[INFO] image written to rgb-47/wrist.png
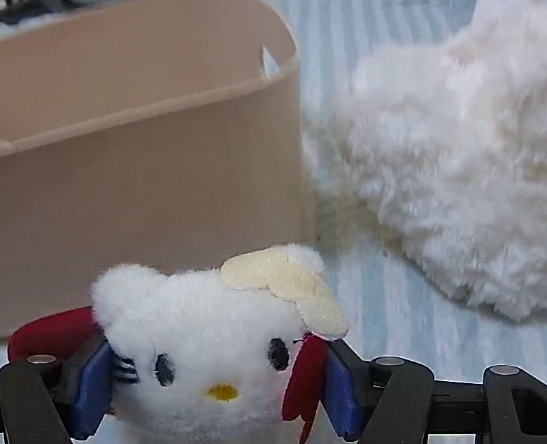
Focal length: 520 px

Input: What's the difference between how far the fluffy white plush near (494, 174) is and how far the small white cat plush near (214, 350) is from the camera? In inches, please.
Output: about 4.0 inches
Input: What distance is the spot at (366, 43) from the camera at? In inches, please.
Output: about 19.8 inches
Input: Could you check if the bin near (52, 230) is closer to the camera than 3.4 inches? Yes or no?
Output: no
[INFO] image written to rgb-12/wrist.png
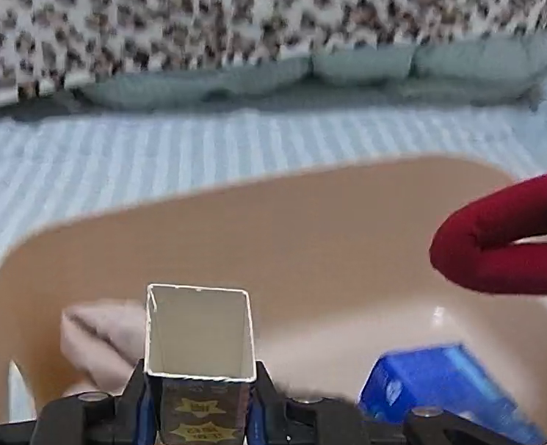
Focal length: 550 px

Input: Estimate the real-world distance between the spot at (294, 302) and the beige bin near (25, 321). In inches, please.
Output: about 6.5 inches
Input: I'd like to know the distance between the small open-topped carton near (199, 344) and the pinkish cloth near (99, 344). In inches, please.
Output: about 6.0 inches
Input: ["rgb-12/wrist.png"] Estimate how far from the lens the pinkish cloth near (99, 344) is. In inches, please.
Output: about 9.7 inches
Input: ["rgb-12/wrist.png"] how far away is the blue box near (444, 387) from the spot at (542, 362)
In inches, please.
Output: about 3.4 inches
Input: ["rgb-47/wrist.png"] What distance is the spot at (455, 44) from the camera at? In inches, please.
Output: about 11.7 inches
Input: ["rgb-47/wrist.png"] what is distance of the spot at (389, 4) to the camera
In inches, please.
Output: about 23.2 inches
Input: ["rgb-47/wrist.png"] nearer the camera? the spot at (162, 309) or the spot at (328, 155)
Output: the spot at (162, 309)
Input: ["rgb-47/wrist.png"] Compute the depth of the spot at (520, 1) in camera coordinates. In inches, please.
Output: about 10.7 inches
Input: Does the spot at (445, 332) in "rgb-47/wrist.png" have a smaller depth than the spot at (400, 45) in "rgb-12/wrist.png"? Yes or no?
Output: yes
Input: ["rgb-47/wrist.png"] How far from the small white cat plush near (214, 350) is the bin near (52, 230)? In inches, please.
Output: about 4.8 inches
